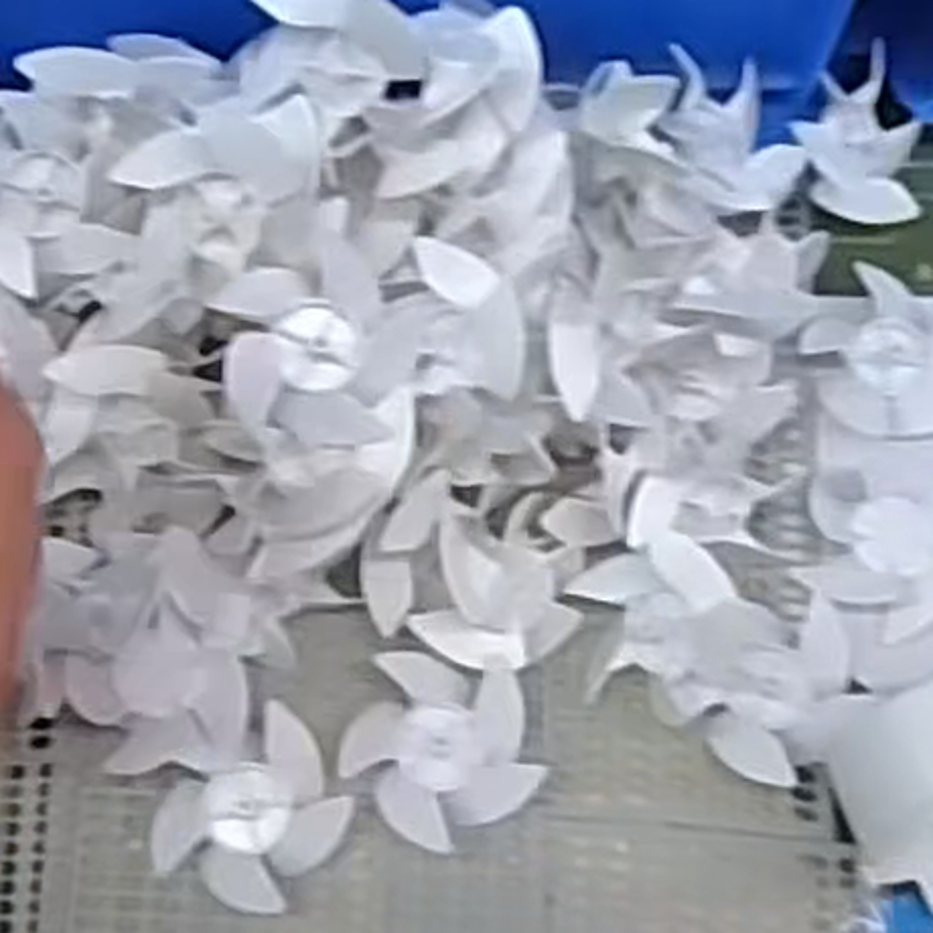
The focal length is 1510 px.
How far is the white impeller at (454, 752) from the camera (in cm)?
31.2
